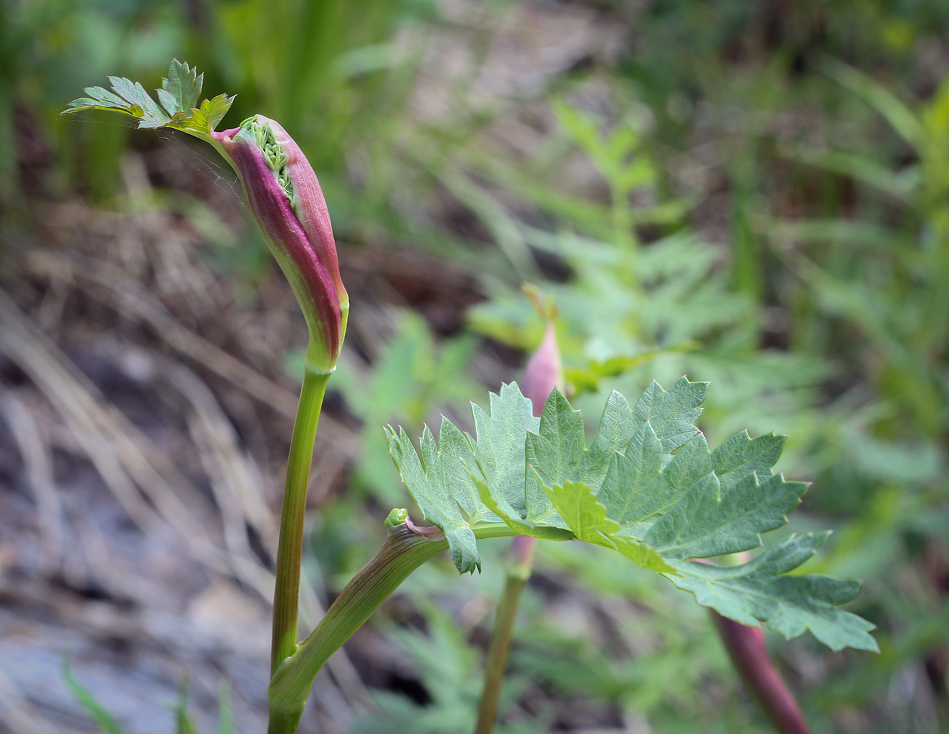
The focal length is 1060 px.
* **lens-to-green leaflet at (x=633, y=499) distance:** 16.9 cm.
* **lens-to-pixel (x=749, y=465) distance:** 16.8 cm.
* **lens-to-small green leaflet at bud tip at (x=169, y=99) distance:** 15.6 cm.
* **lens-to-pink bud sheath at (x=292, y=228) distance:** 16.0 cm.
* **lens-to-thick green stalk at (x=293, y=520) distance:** 17.2 cm.
